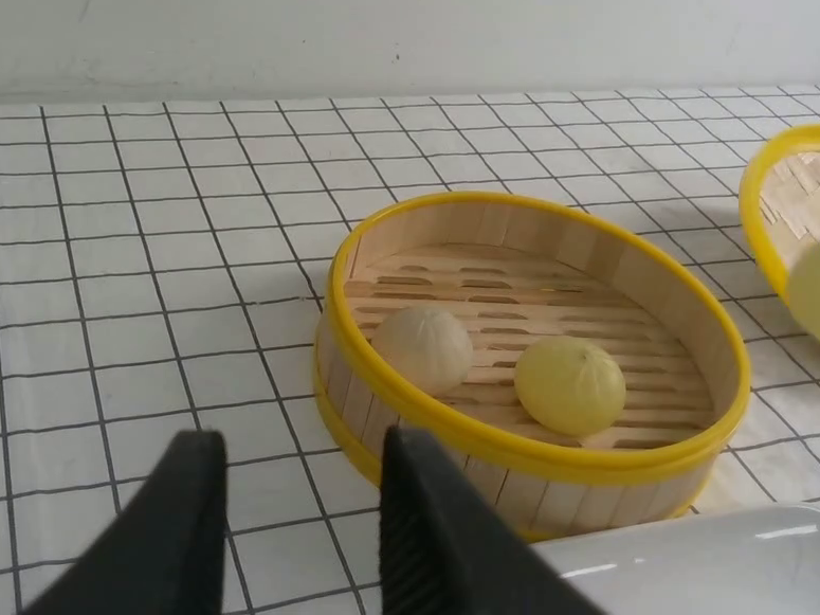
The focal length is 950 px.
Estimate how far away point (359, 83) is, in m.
0.820
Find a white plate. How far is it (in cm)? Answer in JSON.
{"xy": [779, 560], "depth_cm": 45.7}
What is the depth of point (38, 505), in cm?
44.8
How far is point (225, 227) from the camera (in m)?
0.647
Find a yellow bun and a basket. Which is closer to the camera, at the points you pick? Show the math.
Yellow bun: pixel (567, 375), depth ≈ 47.2 cm
Basket: pixel (506, 258), depth ≈ 59.8 cm
Comparison: 47.2 < 59.8
Answer: yellow bun
